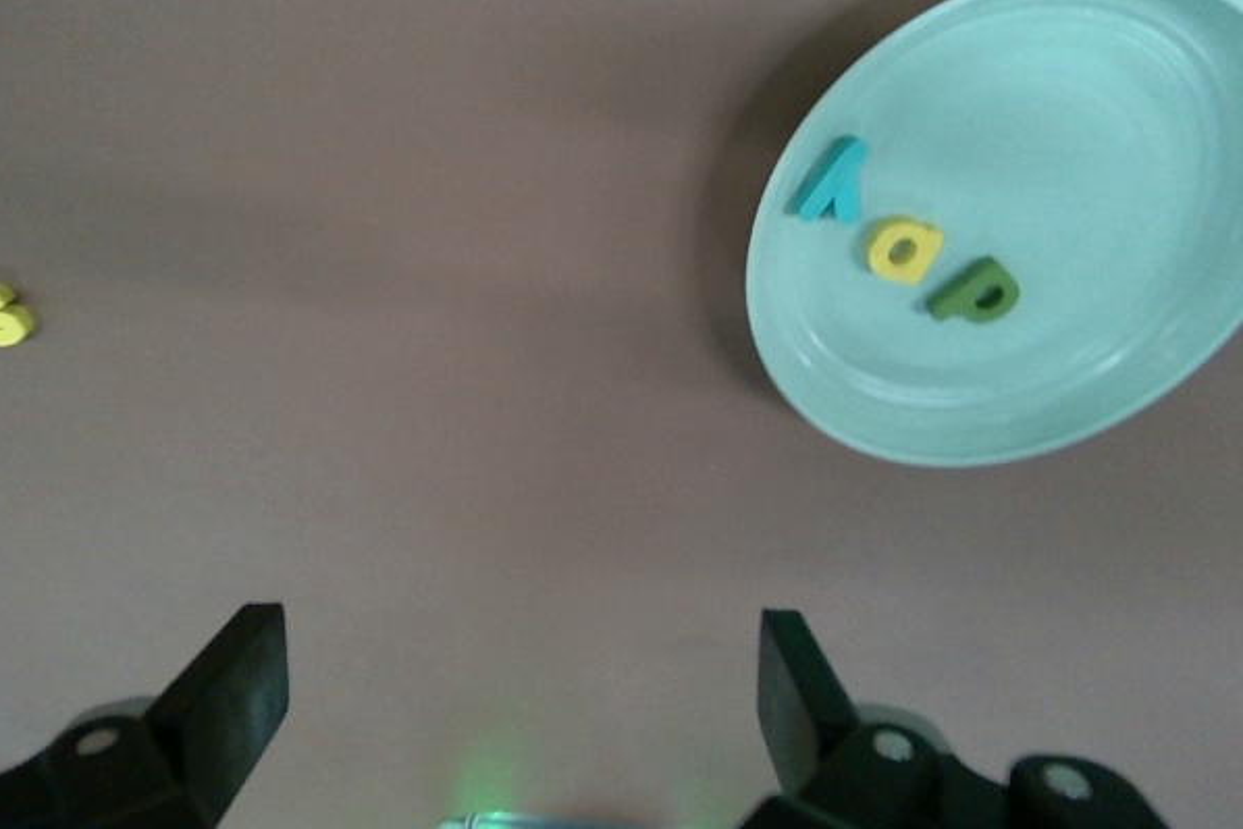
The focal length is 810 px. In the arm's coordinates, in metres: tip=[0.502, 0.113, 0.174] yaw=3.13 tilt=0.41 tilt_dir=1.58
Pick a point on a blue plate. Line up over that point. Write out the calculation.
Blue plate: at (1050, 117)
Where the gripper would land: (546, 258)
Gap right in the picture ≈ 0.183 m
Gap up in the picture ≈ 0.056 m
Picture right, in the arm's axes = (cos(yaw), sin(yaw)) = (cos(3.13), sin(3.13)) = (-1.000, 0.012)
Picture up, in the arm's axes = (-sin(yaw), cos(yaw)) = (-0.012, -1.000)
Move = gap right × picture right + gap up × picture up = 0.183 × (-1.000, 0.012) + 0.056 × (-0.012, -1.000) = (-0.184, -0.054) m
Target = tip + move = (0.502, 0.113) + (-0.184, -0.054) = (0.318, 0.059) m
Length of the move = √((-0.184)² + (-0.054)²) = 0.192 m
Lined up before moving (within 0.02 m)? 0.192 ≥ 0.02, so no
